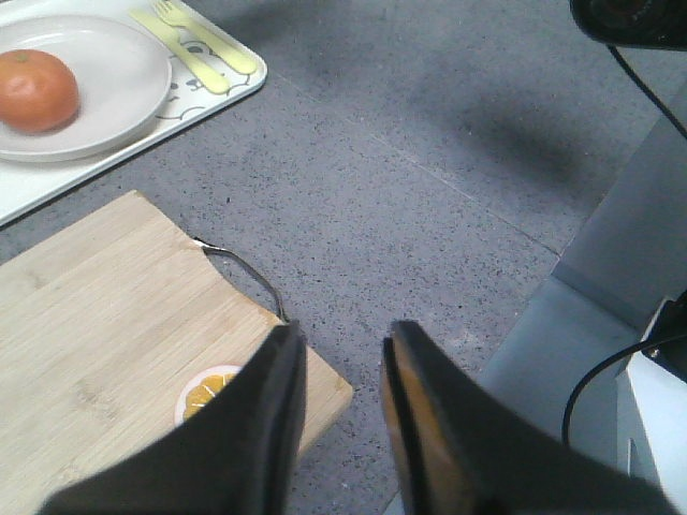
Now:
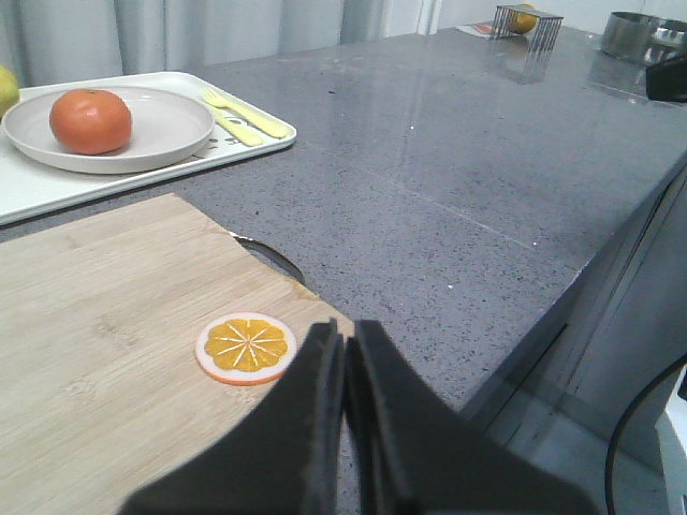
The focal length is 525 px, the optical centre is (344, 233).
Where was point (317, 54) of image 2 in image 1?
out of view
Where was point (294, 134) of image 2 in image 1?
[264, 70]
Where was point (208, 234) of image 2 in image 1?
[177, 252]
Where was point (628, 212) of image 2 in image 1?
[625, 161]
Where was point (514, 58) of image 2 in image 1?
out of view
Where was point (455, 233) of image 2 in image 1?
[438, 211]
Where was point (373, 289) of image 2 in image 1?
[349, 301]
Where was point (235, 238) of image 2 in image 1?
[205, 252]
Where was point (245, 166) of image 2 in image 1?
[211, 125]
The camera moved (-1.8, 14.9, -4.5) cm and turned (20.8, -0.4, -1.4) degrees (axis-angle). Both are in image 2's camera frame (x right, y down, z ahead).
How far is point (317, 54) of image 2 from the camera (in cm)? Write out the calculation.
Same point in image 1: out of view, so can't triangulate
Depth ≈ 97.3 cm
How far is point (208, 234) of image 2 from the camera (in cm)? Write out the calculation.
Same point in image 1: (177, 252)
Lens distortion: small
Corrected for the turn = (177, 252) rotated by (-20.8, 0.4, 1.4) degrees = (164, 450)
Disparity in y = 450 - 234 = 216 px
Pixels from centre = 450 - 233 = 217 px
Depth = (focal length * move down - pixels from centre * move ahead) / disparity = (525 * 14.9 - 217 * (-4.5)) / 216 = (7822.5 - (-976.5)) / 216 = 8799 / 216 = 40.7 cm
